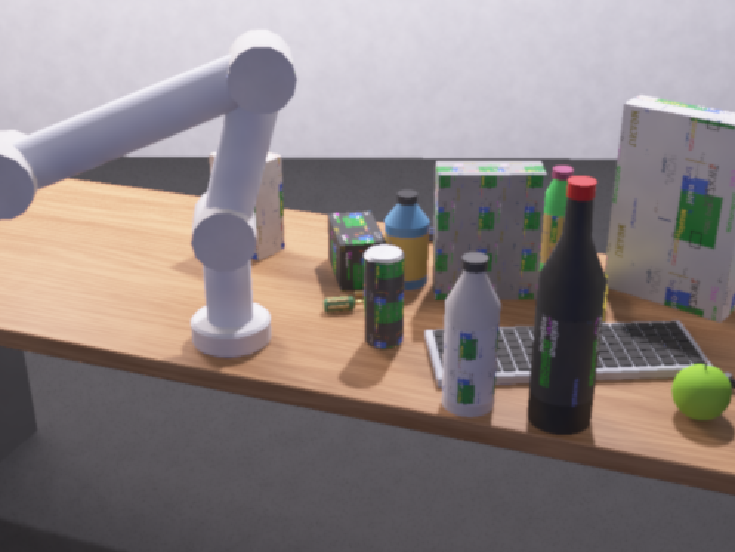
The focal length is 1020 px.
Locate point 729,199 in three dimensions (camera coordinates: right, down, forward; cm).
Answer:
(48.6, -10.3, 136.1)

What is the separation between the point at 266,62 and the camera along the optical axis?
119.2cm

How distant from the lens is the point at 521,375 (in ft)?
4.20

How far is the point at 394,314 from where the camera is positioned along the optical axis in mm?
1341

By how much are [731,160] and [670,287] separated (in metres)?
0.21

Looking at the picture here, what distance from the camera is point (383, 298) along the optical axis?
1327mm

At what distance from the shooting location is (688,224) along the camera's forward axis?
141.2cm

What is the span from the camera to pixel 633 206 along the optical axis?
145.8 centimetres

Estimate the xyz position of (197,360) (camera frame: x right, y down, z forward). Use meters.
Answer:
(-0.224, 0.111, 1.342)

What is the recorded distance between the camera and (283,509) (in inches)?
80.68

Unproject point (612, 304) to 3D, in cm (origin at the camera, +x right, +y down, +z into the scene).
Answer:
(36.0, 4.1, 148.5)

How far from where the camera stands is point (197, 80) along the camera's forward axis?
1205 mm

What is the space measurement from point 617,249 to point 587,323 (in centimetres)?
40.9

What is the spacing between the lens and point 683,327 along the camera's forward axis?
4.559 ft
